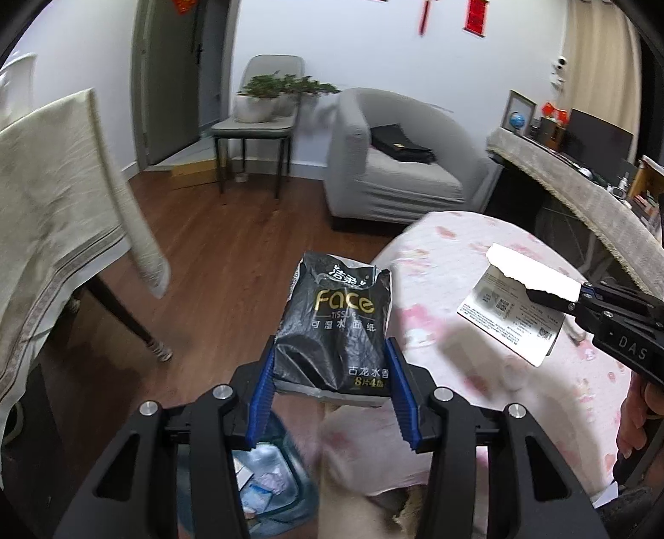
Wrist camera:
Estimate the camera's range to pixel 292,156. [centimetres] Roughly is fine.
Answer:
159 centimetres.
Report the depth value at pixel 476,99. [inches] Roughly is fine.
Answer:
The camera is 48 inches from pixel 476,99.
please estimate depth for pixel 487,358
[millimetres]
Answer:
Roughly 199 millimetres from the viewpoint.
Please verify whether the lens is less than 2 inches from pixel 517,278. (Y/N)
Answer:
N.
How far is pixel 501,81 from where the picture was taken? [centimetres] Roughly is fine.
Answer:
Approximately 108 centimetres.
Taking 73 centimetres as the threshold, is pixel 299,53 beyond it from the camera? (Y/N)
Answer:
Y.
